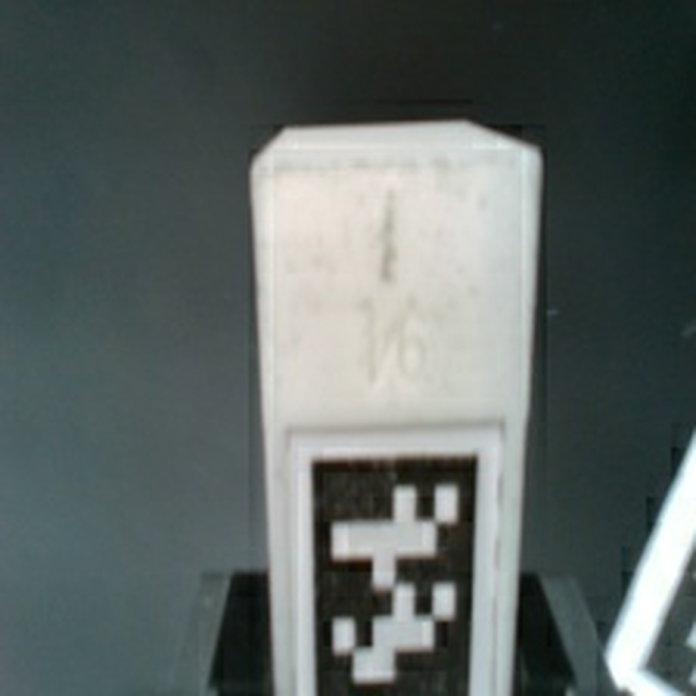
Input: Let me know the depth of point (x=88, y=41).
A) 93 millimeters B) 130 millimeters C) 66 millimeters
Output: B
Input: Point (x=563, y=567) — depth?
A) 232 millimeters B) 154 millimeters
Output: B
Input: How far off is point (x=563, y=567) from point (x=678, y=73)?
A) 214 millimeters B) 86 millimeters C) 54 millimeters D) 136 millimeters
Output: B
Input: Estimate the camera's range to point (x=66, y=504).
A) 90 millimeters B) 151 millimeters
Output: B
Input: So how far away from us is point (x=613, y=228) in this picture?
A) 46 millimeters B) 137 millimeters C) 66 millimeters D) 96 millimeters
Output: B
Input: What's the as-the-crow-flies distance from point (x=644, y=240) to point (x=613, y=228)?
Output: 9 millimeters
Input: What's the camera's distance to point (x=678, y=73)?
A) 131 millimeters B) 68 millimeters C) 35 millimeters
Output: A
